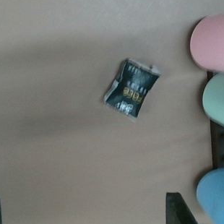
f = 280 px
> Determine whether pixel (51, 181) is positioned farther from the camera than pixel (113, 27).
Yes.
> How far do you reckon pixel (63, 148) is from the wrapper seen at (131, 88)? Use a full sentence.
Pixel (63, 148) and the wrapper seen at (131, 88) are 14.5 cm apart.
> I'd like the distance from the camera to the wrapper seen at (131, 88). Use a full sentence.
The distance between the lens and the wrapper seen at (131, 88) is 39.7 cm.
